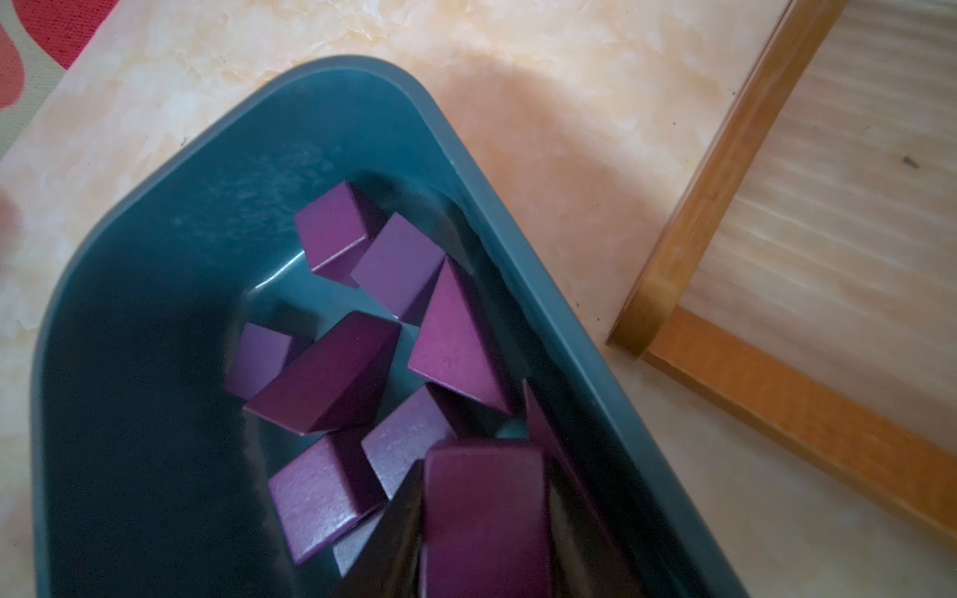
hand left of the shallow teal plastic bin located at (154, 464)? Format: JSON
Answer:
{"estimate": false}
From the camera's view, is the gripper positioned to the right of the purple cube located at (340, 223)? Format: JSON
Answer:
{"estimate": true}
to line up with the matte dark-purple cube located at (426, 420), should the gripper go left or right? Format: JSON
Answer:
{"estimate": "left"}
